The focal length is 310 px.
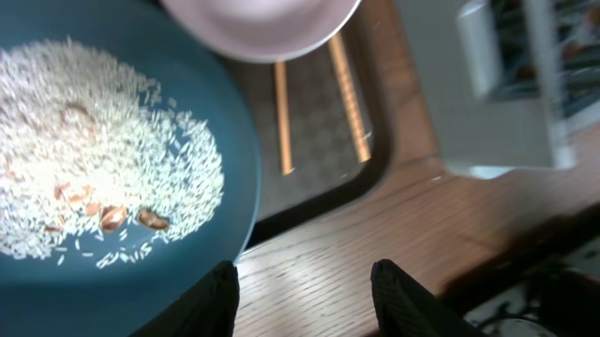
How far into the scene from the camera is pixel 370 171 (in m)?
0.246

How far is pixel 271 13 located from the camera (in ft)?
0.690

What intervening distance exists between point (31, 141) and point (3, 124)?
16 mm

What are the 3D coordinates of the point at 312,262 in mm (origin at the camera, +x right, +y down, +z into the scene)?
(8, 78, 255)

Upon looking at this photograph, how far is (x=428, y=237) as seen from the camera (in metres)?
0.281

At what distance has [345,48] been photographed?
22.8 centimetres

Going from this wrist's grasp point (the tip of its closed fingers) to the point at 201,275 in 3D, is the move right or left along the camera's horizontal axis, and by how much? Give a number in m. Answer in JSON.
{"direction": "left", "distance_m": 0.068}

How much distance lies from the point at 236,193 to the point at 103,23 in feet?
0.412

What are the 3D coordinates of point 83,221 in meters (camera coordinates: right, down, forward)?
(-0.144, 0.034, 0.198)

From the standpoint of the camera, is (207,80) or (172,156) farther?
(172,156)

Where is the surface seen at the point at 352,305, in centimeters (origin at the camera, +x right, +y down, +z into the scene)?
(4.4, 12.2, 27.2)

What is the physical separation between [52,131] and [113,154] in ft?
0.118

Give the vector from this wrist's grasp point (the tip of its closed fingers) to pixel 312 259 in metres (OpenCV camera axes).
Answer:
(0.009, 0.042, 0.159)

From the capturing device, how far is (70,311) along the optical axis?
0.617ft

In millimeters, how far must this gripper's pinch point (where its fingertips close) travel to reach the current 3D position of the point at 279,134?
144

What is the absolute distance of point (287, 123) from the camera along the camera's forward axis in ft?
0.743

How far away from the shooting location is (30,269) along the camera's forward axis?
188 mm

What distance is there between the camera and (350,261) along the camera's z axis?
264 mm

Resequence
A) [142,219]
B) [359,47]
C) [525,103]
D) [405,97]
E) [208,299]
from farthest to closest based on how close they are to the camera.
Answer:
[405,97], [359,47], [142,219], [525,103], [208,299]

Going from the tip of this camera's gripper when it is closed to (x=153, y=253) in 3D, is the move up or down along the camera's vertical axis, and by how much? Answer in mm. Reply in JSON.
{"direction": "down", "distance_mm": 25}

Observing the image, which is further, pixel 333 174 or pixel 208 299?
pixel 333 174

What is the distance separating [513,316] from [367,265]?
0.517ft

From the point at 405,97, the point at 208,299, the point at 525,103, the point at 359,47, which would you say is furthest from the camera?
the point at 405,97

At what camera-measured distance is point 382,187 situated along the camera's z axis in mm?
259

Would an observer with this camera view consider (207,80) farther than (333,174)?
No

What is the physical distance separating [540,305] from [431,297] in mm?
308

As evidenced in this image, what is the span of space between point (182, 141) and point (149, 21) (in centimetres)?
7.4
